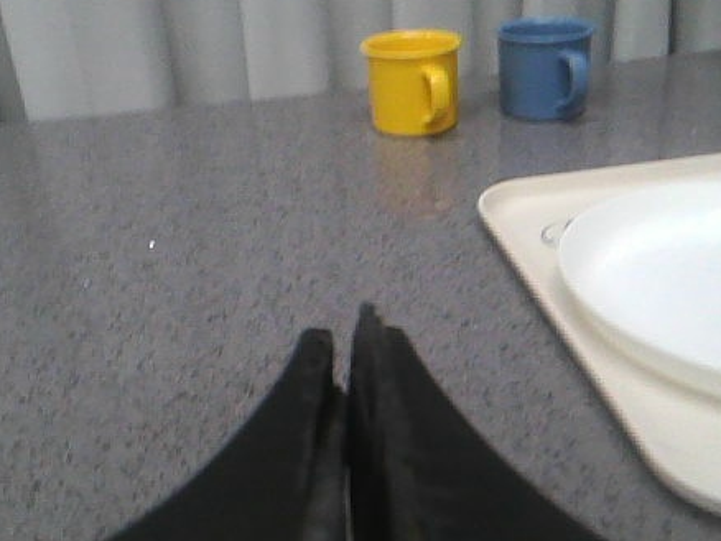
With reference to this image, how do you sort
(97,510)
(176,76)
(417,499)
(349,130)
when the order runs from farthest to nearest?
(176,76), (349,130), (97,510), (417,499)

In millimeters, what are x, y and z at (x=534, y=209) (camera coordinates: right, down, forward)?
(104, -36, 481)

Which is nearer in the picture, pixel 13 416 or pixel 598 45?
pixel 13 416

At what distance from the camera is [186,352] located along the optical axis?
37.7cm

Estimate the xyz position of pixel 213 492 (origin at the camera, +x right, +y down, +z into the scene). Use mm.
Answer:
(-13, 20, 76)

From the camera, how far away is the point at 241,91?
29.58 inches

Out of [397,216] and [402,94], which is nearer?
[397,216]

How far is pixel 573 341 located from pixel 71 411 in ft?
0.695

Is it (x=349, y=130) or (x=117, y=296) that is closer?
(x=117, y=296)

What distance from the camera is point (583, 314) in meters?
0.361

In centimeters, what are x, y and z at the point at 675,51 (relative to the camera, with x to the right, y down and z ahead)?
(31.4, -21.8, 79.6)

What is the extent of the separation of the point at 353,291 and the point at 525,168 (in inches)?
7.58

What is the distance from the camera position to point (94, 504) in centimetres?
29.8

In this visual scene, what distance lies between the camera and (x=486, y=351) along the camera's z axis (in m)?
0.362

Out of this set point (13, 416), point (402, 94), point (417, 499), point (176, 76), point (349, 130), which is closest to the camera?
point (417, 499)

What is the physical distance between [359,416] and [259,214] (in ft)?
1.348

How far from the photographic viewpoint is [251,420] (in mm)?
94

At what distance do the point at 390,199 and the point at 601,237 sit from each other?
14.4 cm

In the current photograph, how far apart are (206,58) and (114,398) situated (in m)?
0.464

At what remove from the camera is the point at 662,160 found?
0.543m

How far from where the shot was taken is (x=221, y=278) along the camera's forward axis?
43.6 cm

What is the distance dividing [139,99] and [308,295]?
400 mm

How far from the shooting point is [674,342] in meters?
0.351
